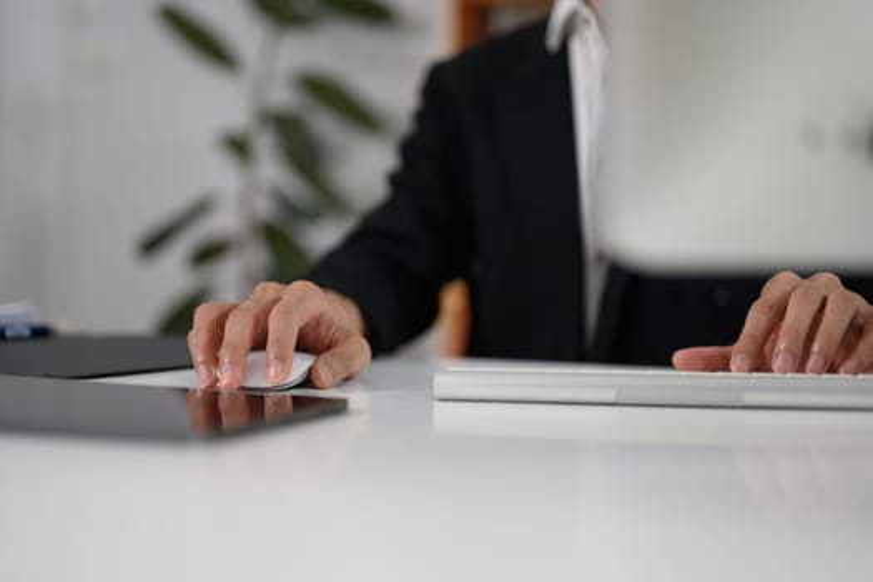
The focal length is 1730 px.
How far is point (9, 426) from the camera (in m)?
0.913
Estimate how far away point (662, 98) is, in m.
0.842
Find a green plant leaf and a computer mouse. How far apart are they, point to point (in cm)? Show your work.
Green plant leaf: at (340, 100), depth ≈ 272.8 cm
Computer mouse: at (261, 376), depth ≈ 108.6 cm
Gap across the image ≈ 35.7 cm
Depth gap = 272.8 - 108.6 = 164.2 cm
Total distance = √(gap across the image² + depth gap²) = √(35.7² + 164.2²) = 168.0 cm
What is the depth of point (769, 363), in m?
1.131
